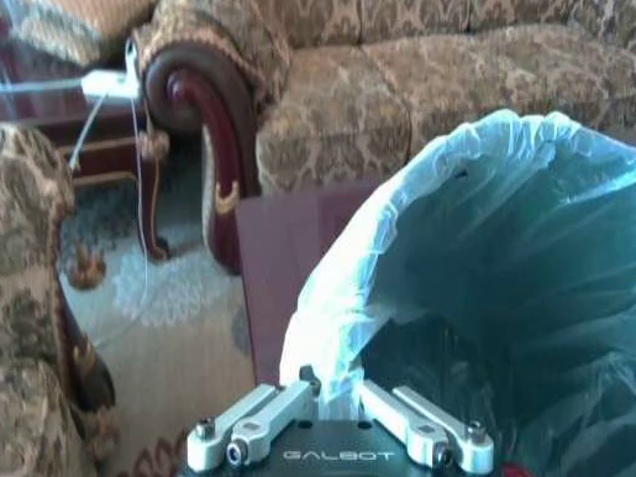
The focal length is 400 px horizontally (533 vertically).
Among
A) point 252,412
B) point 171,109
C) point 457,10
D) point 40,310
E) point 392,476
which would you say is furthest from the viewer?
point 457,10

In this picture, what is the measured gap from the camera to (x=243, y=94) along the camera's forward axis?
1.262 meters

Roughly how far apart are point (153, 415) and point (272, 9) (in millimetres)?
1242

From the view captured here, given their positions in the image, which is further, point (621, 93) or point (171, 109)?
point (621, 93)

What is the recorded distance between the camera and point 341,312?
0.540 ft

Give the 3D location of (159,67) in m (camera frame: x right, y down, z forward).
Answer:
(-0.458, -0.371, 1.142)

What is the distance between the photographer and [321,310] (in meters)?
0.170

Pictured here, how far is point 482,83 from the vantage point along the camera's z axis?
4.768ft

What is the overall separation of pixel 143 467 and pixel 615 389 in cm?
109.8

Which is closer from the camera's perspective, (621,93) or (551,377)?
(551,377)

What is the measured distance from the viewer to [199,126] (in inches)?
49.27

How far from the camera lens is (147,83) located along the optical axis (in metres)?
1.155

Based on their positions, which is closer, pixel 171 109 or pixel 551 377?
pixel 551 377

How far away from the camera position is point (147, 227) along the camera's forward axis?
56.02 inches

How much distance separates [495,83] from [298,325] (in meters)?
1.507

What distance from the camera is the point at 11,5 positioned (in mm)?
1601

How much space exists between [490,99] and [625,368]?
131.2cm

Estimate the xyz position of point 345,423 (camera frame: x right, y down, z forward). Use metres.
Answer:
(0.009, 0.049, 0.142)

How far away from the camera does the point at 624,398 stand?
0.242 m

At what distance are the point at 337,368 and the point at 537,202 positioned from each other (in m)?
0.142

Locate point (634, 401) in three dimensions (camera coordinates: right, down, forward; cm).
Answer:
(18.5, 7.1, 23.9)

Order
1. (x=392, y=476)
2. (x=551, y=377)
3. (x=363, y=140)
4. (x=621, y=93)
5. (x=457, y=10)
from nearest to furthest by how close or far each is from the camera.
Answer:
(x=392, y=476) < (x=551, y=377) < (x=363, y=140) < (x=621, y=93) < (x=457, y=10)

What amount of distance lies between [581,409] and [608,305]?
56mm
